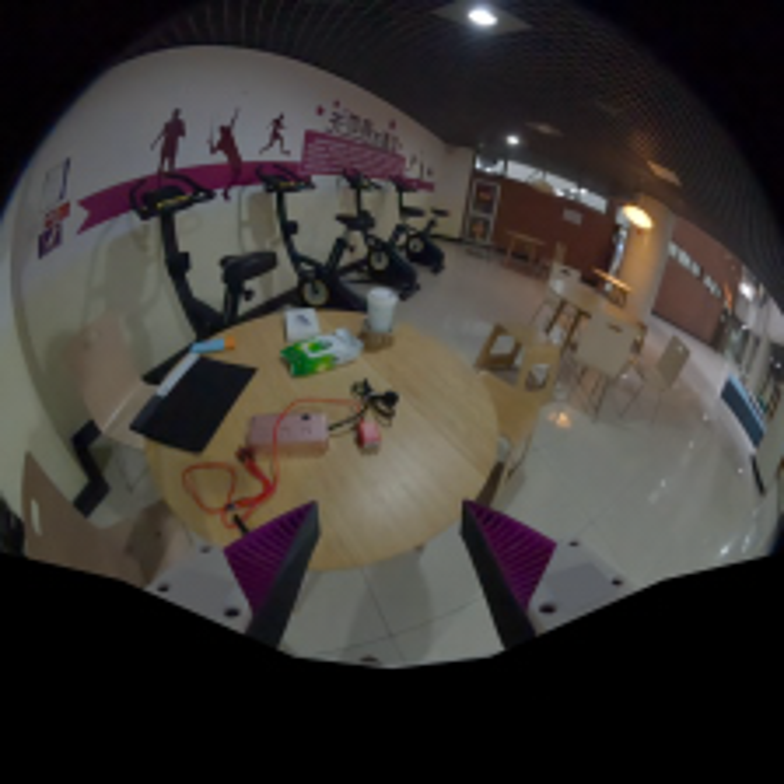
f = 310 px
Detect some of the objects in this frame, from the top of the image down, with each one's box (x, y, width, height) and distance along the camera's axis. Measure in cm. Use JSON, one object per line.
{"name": "black exercise bike", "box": [256, 164, 118, 148], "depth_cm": 233.1}
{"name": "black exercise bike", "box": [343, 168, 77, 133], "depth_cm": 335.7}
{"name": "black exercise bike", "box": [130, 172, 146, 168], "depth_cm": 108.6}
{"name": "wooden chair", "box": [528, 259, 53, 67], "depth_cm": 282.4}
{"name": "white cup", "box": [368, 287, 31, 45], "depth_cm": 87.2}
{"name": "white box", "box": [284, 308, 38, 35], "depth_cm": 94.2}
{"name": "wooden chair", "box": [570, 315, 70, 105], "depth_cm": 168.9}
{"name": "wooden chair", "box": [472, 322, 78, 49], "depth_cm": 197.4}
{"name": "green wet wipes pack", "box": [280, 329, 84, 49], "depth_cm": 77.9}
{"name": "wooden chair", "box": [480, 343, 80, 161], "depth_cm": 141.3}
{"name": "black folder", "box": [130, 357, 126, 95], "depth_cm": 62.5}
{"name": "black cable", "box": [329, 378, 70, 52], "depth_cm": 71.4}
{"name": "pink phone", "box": [245, 413, 84, 42], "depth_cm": 58.2}

